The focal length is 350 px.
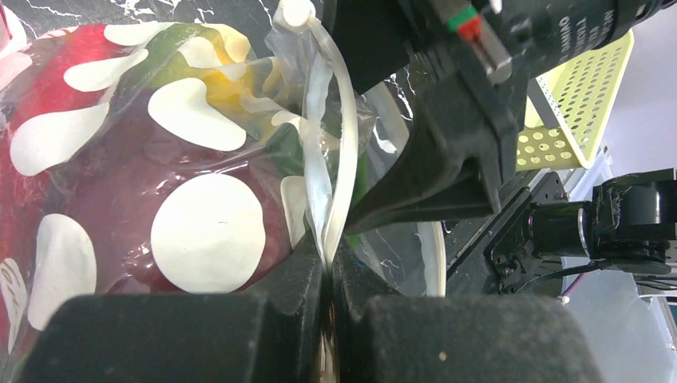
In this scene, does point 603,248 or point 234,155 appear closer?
point 234,155

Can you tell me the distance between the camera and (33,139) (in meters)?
0.10

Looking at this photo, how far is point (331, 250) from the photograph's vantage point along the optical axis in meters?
0.11

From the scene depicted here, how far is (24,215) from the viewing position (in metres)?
0.09

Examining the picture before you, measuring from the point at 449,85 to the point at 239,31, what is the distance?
0.20 metres

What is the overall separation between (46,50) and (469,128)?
0.455 ft

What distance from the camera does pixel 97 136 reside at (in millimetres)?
93

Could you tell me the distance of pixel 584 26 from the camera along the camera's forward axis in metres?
0.11

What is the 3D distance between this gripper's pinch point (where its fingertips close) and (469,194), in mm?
65

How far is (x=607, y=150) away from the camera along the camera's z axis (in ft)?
1.90

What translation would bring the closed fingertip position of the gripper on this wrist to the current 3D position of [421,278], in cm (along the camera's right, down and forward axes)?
(8.3, 5.8, 16.5)

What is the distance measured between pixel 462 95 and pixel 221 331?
0.08 meters

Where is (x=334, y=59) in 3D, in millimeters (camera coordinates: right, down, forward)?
(1, -54, 137)

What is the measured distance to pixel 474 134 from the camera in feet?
0.29

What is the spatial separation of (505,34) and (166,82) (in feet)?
0.31

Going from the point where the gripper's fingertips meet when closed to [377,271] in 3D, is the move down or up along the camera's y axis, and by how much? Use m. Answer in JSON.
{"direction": "down", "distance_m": 0.046}

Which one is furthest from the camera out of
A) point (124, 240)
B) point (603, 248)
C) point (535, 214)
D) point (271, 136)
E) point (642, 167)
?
point (642, 167)

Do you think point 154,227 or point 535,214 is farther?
point 535,214

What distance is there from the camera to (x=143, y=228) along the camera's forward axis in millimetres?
82

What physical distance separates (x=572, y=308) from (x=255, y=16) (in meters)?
0.52

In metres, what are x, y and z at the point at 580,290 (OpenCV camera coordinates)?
(0.347, 0.134, 0.477)

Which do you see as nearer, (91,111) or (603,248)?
(91,111)

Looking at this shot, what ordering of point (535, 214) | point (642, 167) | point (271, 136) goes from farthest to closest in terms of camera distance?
point (642, 167) → point (535, 214) → point (271, 136)

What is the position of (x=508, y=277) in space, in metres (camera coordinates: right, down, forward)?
(0.193, 0.090, 0.376)

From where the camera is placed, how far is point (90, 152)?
0.09 m

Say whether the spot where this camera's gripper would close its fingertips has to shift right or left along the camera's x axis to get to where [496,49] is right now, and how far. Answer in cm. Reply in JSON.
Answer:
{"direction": "right", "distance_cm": 4.7}

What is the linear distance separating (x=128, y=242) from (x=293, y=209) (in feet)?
0.14
